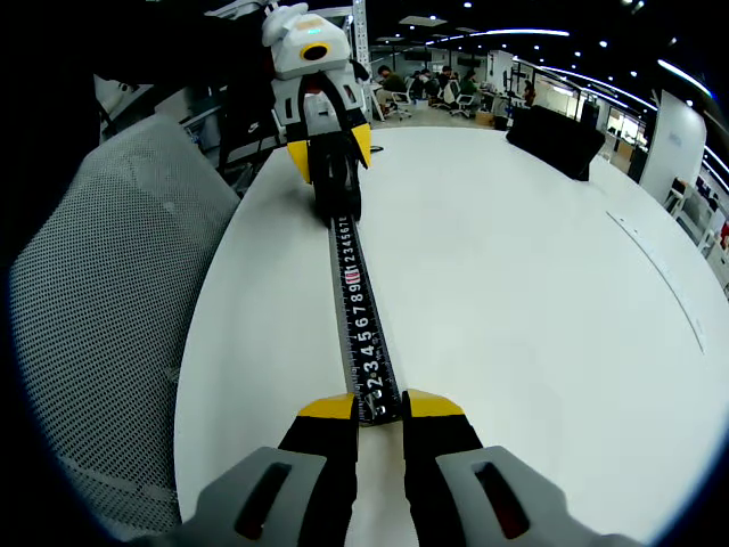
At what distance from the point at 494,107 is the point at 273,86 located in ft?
15.664

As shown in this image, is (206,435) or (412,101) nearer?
(206,435)

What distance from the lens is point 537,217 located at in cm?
23.7

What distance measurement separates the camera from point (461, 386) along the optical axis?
126 mm

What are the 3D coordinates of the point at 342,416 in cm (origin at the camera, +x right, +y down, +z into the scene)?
(-1.1, 5.0, 7.8)

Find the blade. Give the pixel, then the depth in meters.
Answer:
[362,324], 0.148 meters

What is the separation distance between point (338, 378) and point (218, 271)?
0.169 metres

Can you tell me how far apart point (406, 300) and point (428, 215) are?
11.3 centimetres

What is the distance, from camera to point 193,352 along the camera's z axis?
148 mm

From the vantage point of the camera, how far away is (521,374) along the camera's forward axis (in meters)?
0.125

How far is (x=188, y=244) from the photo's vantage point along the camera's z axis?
0.215 metres

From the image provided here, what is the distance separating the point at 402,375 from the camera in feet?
0.443

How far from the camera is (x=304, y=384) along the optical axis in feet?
0.440

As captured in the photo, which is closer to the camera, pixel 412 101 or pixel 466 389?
pixel 466 389

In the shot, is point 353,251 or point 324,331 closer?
point 324,331

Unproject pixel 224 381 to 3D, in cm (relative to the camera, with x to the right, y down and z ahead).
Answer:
(-10.2, 7.0, 13.4)

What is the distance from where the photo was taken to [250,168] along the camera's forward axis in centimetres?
130.9

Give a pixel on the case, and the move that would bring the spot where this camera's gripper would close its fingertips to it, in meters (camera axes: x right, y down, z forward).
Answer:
(334, 188), offset (-0.039, -0.146, 0.083)

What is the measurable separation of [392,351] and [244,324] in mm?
113
